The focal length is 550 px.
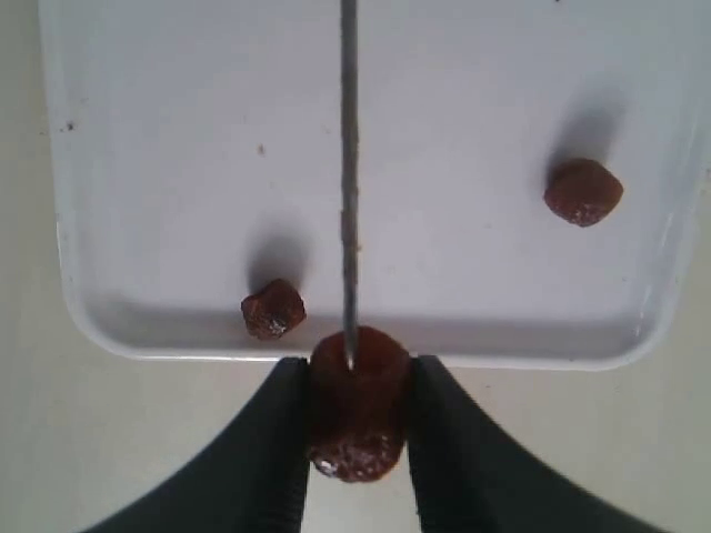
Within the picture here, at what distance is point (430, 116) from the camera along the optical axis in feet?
0.710

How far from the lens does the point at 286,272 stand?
234 millimetres

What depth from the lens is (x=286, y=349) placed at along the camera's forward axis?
0.785ft

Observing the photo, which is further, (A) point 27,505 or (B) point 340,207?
(A) point 27,505

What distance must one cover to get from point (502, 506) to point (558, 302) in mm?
200

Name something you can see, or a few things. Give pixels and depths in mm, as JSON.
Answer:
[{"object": "date", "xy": [356, 416], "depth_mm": 102}]

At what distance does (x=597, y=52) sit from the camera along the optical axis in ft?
0.702

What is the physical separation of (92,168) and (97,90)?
29mm

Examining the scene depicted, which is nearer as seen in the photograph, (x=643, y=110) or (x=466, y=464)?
(x=466, y=464)

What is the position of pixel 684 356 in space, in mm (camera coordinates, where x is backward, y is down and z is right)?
(-267, 55, 160)

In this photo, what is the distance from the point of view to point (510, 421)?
271 mm

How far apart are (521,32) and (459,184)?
0.062 metres

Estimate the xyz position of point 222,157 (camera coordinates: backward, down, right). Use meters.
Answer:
(-0.215, -0.034, -0.051)

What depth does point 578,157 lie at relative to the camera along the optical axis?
0.227m

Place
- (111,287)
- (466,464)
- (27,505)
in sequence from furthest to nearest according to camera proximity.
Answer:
(27,505) > (111,287) > (466,464)

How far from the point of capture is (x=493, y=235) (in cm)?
23.6

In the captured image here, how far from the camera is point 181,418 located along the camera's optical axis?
0.833 ft

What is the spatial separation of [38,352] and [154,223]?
0.258ft
